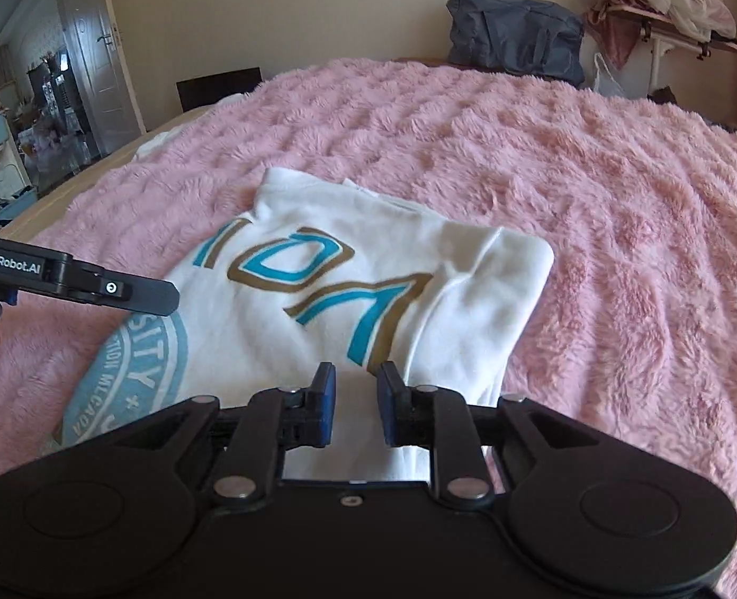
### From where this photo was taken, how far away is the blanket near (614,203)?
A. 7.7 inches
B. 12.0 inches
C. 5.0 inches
B

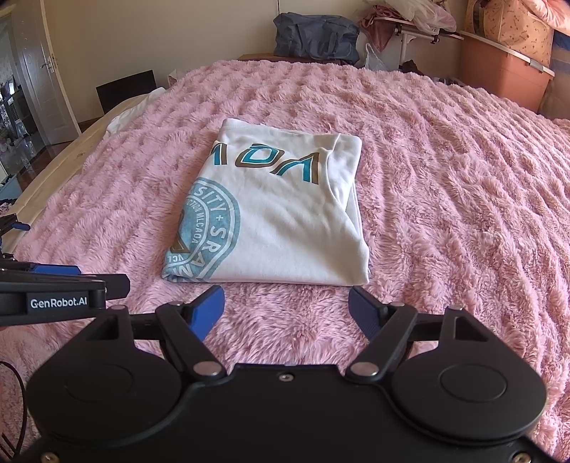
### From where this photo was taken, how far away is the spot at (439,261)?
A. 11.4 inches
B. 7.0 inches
A

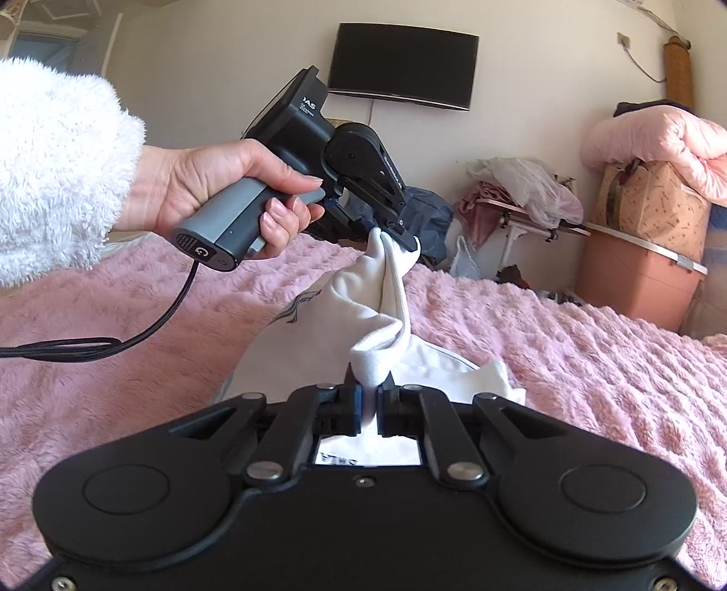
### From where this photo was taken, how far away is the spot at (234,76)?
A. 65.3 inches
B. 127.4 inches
A

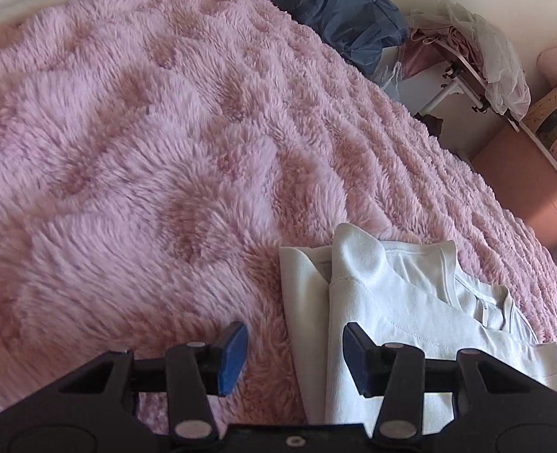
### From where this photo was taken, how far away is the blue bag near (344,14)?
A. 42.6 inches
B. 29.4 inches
A

